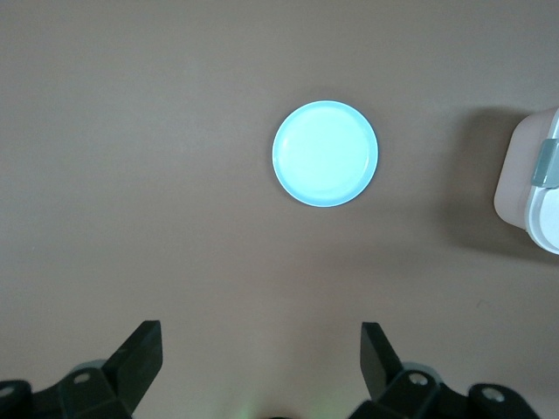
Before I do anything, I need to know how wide the blue plate located at column 325, row 152 is. Roughly is fine. 18 cm
